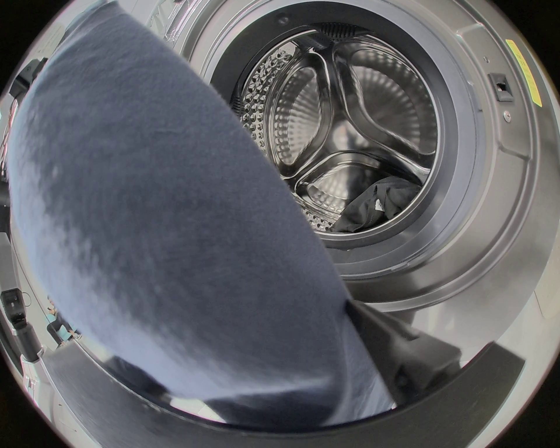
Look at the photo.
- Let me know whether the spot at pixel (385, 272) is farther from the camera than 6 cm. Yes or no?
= Yes.
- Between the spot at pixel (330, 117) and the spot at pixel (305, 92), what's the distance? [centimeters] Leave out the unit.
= 10.8
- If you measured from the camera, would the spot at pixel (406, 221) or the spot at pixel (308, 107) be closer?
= spot at pixel (406, 221)
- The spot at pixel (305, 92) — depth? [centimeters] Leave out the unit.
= 32.6
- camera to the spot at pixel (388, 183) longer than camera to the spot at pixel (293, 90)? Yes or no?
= No.
